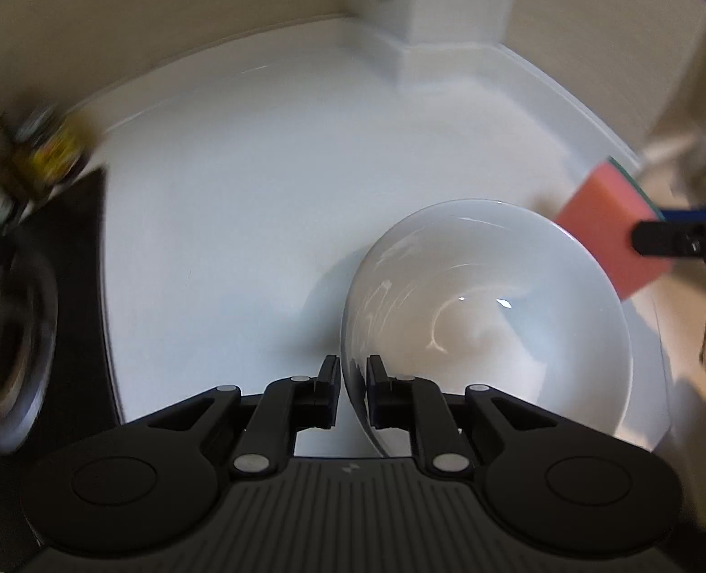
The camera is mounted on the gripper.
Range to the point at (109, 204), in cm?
I'd say 28.0 centimeters.
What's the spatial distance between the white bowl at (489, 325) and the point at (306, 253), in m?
Close to 0.138 meters.
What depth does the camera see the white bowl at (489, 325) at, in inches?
7.7 inches.
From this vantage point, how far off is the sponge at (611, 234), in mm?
It's about 156 millimeters away.
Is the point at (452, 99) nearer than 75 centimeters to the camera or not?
yes
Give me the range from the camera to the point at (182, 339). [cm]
Its depth is about 22.0 centimeters.
